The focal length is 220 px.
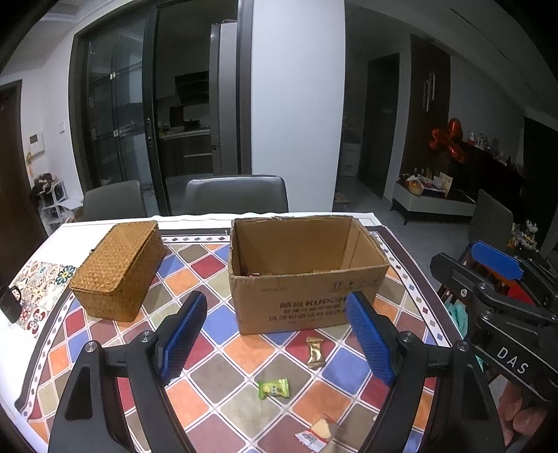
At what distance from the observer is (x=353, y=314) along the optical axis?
102mm

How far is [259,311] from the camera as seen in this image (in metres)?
0.302

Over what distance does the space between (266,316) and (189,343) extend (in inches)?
9.46

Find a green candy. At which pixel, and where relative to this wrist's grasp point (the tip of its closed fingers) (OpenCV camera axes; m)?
[274, 388], offset (-0.002, 0.184, 0.125)

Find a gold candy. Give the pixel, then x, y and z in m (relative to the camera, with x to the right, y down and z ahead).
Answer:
(315, 352), at (0.063, 0.188, 0.309)

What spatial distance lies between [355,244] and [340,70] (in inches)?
49.76

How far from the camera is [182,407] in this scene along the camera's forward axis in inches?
8.76

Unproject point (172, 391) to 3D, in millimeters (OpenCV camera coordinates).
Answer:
(-163, 242, 241)

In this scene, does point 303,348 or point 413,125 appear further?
point 413,125

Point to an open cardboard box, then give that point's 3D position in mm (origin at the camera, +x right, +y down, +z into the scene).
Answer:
(307,296), at (43, 84, 293)

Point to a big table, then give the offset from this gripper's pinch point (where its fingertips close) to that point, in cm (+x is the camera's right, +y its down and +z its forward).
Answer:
[216,352], offset (-10.0, 15.9, 18.3)

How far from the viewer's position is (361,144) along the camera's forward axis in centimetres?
315.7

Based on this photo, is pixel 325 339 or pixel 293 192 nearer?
pixel 325 339

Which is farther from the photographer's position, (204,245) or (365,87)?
(365,87)

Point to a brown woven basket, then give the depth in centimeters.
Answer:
(117,270), 33.4 centimeters

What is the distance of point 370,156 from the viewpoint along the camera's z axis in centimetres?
295.8

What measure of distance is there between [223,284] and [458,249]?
252.0 centimetres

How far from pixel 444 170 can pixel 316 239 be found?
9.011ft

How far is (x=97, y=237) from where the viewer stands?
1.913ft

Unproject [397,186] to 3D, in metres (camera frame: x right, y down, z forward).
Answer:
(1.423, -0.588, 2.189)

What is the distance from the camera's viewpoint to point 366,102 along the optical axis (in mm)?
2764

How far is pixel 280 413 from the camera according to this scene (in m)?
0.231
